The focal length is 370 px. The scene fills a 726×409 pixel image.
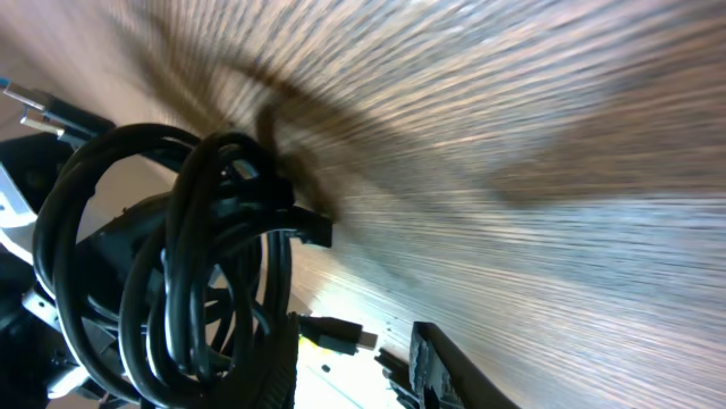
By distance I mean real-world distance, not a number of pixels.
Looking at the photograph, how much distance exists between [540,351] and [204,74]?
0.554 feet

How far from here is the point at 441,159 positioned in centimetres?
8.6

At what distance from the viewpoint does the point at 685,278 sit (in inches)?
2.63

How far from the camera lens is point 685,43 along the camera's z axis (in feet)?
0.134

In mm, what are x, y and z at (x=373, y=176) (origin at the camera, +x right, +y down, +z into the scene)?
(4, -8, 117)

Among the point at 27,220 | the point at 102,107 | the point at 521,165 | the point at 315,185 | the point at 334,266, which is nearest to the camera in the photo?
the point at 521,165

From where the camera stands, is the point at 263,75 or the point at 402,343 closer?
the point at 263,75

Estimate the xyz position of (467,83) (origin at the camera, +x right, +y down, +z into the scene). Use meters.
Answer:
(0.019, -0.021, 0.064)

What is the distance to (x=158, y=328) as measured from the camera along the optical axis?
12.8 cm

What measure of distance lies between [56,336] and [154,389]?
14.9 centimetres

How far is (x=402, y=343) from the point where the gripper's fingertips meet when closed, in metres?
0.288

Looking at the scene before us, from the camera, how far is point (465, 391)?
60mm

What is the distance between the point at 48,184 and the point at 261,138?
0.415ft

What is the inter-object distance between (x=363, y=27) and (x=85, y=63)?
32.4 cm

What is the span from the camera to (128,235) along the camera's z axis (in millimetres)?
187

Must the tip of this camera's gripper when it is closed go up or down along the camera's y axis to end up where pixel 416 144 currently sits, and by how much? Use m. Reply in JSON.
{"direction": "up", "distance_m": 0.049}

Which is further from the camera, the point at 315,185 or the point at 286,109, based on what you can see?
the point at 315,185

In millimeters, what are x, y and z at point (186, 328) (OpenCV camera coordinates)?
(-58, 42, 123)

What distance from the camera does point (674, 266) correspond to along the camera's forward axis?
66mm

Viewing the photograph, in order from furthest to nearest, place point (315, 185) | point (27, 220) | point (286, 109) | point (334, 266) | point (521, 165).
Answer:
point (334, 266) → point (27, 220) → point (315, 185) → point (286, 109) → point (521, 165)

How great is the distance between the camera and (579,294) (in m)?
0.093

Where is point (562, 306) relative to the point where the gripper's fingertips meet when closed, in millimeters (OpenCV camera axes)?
(58, -6, 9)

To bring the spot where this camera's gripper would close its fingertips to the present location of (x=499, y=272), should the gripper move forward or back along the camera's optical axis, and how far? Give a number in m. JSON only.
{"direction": "forward", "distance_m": 0.017}

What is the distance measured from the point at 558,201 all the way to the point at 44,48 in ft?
1.649

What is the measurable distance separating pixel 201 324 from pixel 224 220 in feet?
0.124

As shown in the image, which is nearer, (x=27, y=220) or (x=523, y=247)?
(x=523, y=247)

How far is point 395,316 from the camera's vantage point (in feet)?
0.895
